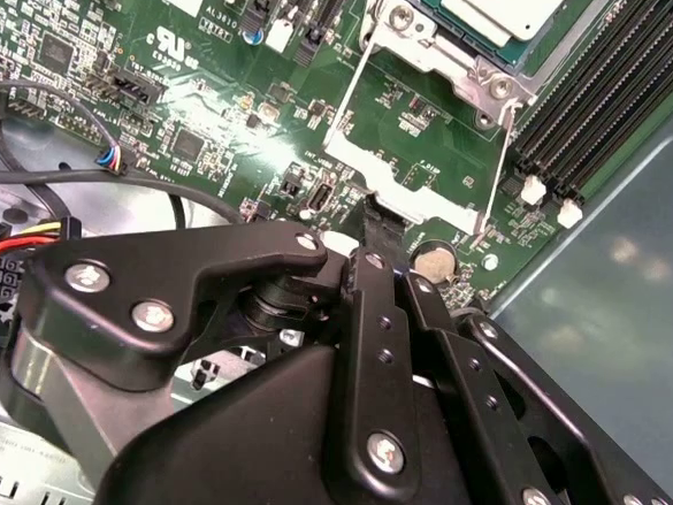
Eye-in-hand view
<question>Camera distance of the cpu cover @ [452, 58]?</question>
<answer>6.6in</answer>
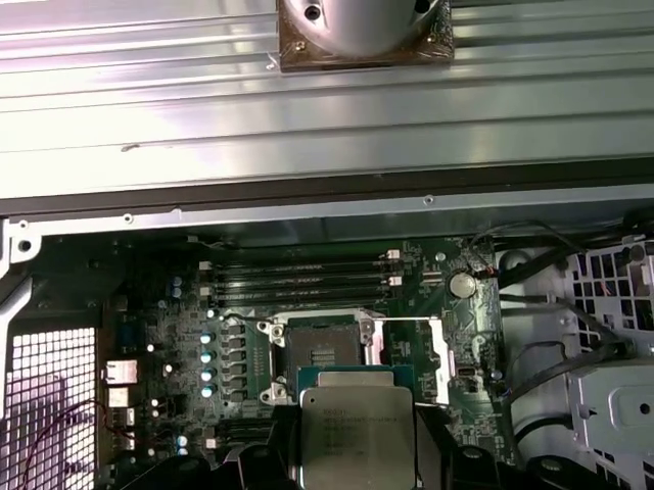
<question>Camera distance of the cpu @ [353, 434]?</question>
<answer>5.7in</answer>
